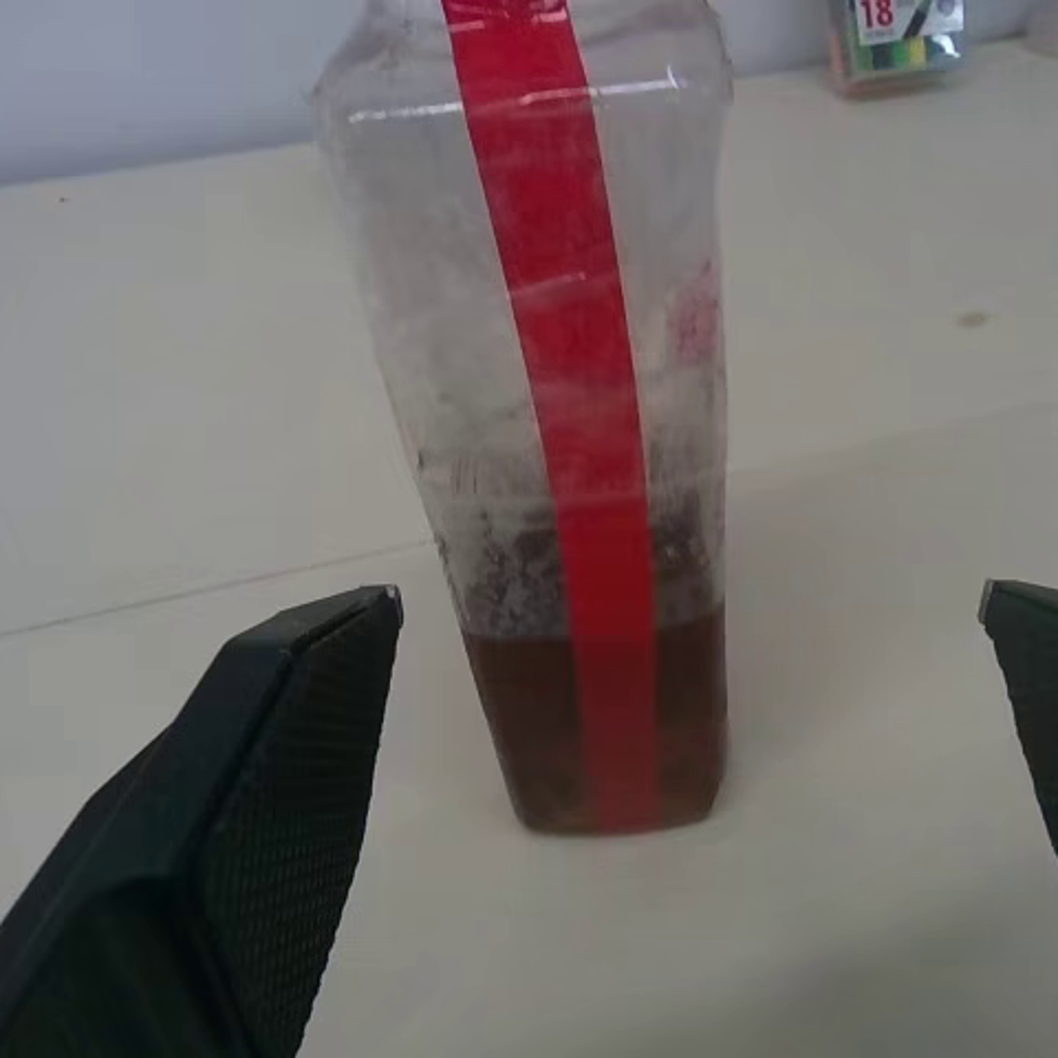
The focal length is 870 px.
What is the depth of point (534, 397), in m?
0.113
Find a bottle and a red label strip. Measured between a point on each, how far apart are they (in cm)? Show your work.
Bottle: at (523, 148), depth ≈ 9.6 cm
Red label strip: at (512, 45), depth ≈ 9.6 cm
Offset across the image ≈ 1.2 cm
Depth offset = 9.6 - 9.6 = 0.0 cm
Straight-line distance = sqrt(offset across the image^2 + depth offset^2) = sqrt(1.2^2 + 0.0^2) = 1.2 cm
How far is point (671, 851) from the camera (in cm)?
16.5
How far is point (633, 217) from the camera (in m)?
0.103
